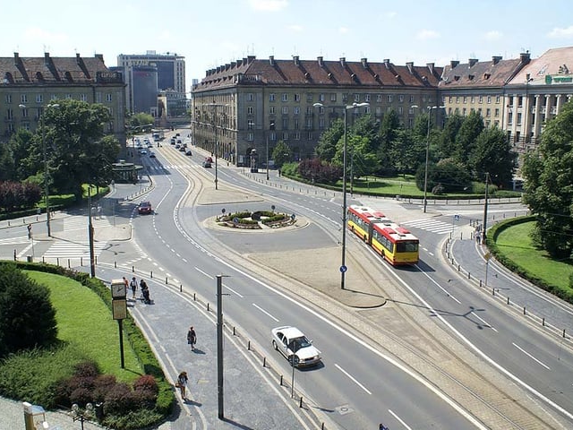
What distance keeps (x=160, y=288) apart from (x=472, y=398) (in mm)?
25072

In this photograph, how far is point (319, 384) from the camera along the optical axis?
101ft

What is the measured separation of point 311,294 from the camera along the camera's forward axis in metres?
44.9

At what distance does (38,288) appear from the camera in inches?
1324

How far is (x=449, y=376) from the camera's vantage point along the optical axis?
32.2 meters

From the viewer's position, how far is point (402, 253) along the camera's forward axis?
2039 inches

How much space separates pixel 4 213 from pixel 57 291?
33.9 metres

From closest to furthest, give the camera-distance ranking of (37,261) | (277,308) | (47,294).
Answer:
(47,294) → (277,308) → (37,261)

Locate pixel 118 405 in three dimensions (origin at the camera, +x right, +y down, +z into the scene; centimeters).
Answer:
(-748, 848, 2670)

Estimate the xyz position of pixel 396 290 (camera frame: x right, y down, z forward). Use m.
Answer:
(8.38, 5.79, 46.32)

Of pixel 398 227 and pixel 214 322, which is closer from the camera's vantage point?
pixel 214 322

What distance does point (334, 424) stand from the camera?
27.1 metres

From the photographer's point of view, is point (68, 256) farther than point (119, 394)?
Yes

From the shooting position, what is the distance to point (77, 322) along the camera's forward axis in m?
37.9

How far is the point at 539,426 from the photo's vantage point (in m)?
27.6

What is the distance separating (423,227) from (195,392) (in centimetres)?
4498

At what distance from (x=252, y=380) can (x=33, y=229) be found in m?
45.2

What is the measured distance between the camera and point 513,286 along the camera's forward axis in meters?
48.5

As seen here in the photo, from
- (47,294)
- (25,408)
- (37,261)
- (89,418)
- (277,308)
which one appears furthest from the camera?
(37,261)

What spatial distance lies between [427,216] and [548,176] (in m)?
22.5

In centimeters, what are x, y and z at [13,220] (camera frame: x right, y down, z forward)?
(-3240, 70, 7092)

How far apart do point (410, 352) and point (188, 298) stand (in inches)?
661

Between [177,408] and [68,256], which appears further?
[68,256]
